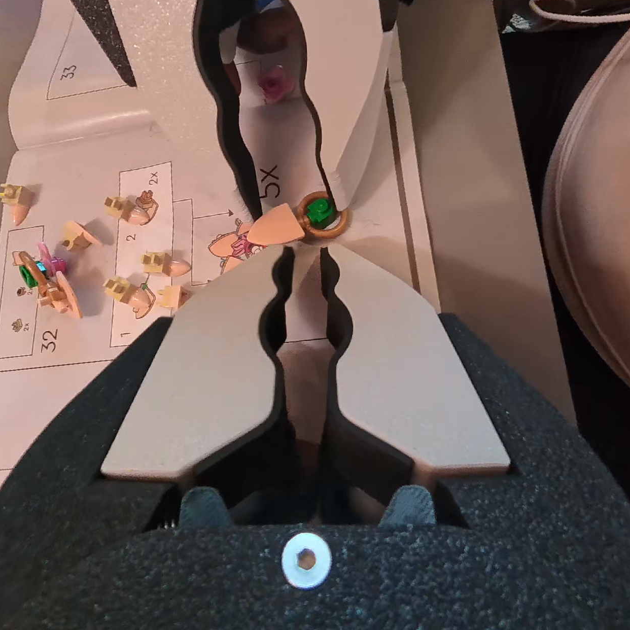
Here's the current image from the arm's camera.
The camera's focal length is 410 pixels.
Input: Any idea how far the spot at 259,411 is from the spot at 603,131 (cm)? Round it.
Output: 22
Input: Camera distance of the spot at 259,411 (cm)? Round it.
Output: 7
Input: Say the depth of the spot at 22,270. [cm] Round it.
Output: 15
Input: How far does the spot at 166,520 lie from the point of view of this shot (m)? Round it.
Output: 0.06
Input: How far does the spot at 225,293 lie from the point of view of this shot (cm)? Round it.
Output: 10
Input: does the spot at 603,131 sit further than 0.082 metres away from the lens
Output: Yes
